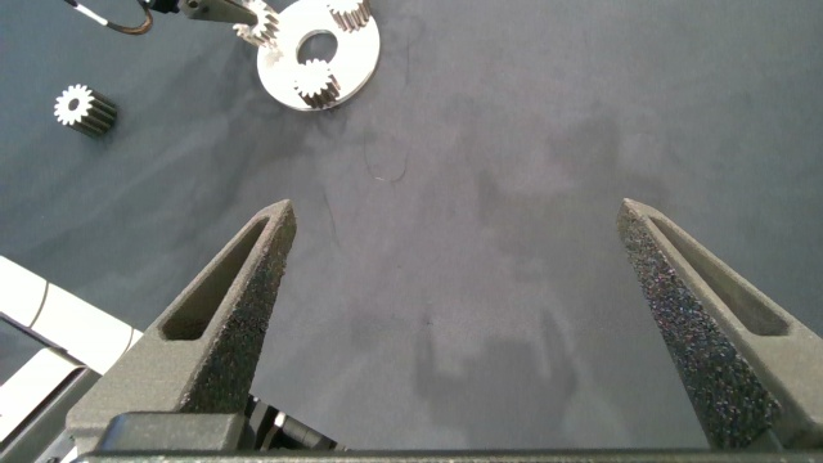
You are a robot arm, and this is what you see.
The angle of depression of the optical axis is 73 deg.
